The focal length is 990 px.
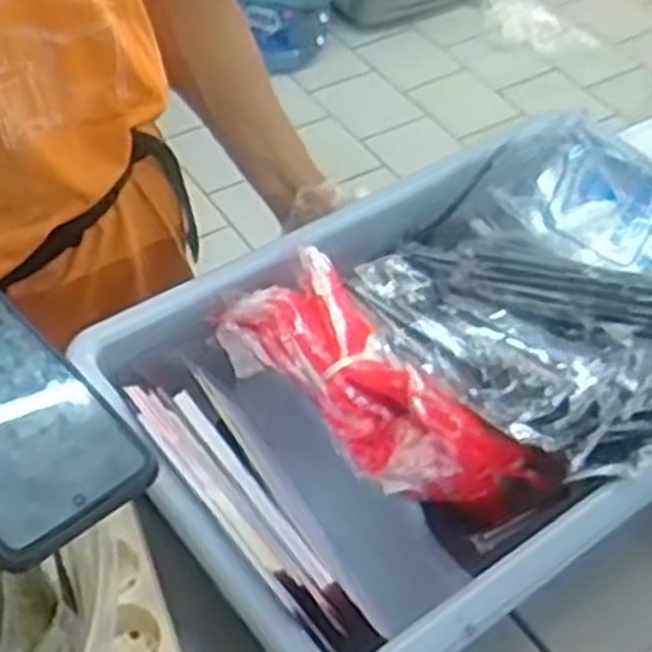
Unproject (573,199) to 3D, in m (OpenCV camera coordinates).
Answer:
(0.183, -0.097, 0.788)

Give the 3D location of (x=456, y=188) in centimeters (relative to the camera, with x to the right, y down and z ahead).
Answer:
(9.4, -10.4, 76.0)

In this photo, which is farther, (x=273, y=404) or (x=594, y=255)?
(x=594, y=255)

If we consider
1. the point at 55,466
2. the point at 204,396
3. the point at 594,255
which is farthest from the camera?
the point at 594,255

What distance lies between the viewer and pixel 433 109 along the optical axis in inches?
99.41

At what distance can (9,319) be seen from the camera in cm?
45.3

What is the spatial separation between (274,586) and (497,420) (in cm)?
17.4

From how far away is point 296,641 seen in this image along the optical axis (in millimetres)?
529

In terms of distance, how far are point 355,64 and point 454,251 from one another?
180.7cm

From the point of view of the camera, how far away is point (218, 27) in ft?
2.687

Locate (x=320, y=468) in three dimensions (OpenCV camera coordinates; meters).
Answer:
(-0.006, 0.092, 0.657)

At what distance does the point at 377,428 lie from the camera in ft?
1.963

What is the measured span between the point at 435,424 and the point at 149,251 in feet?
1.065

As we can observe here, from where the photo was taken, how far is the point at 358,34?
2.503 meters

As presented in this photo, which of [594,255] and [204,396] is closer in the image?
[204,396]

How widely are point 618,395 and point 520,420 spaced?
0.227 ft

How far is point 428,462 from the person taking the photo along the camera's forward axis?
595 mm

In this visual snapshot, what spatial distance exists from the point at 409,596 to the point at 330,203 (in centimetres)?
35.4

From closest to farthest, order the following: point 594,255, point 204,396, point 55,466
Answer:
point 55,466, point 204,396, point 594,255

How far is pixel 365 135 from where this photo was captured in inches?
92.27

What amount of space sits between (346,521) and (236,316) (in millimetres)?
148

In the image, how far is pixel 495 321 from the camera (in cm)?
69.1
